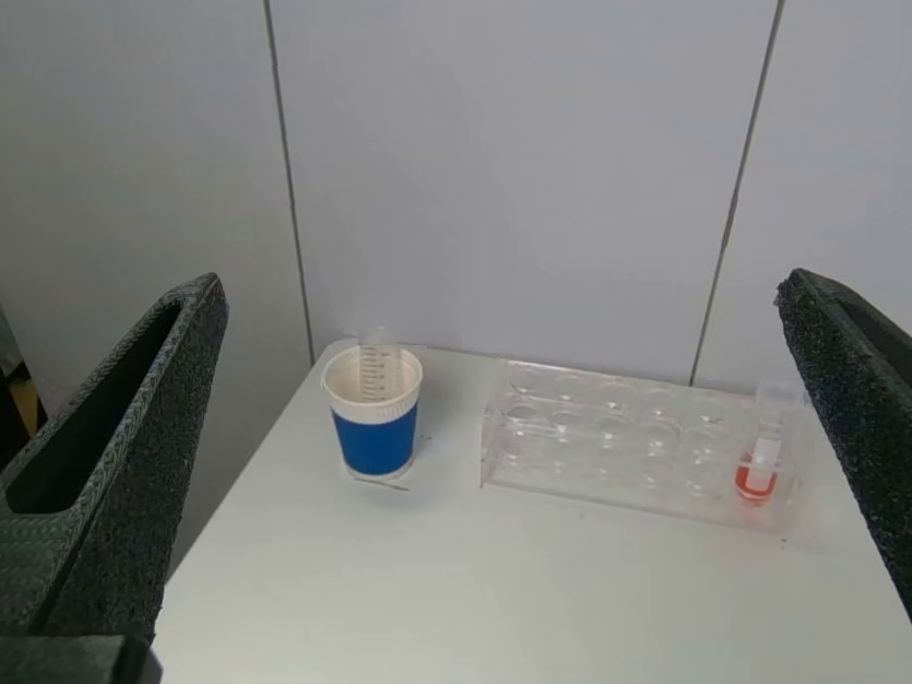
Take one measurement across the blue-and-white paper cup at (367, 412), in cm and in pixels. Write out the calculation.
Real size ≈ 6.7 cm
Endpoints: (333, 411), (417, 415)
Size in pixels = √((417 - 333)² + (415 - 411)²) = 84 px
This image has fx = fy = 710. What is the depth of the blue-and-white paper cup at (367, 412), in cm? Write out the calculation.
Depth = focal length · real size / size in pixels = 710 · 6.7 / 84 = 56.6 cm
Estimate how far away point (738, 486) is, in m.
0.546
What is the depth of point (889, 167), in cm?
54.7
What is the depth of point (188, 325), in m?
0.103
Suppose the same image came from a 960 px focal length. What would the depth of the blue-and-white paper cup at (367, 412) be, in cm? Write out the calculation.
Depth = focal length · real size / size in pixels = 960 · 6.7 / 84 = 76.6 cm
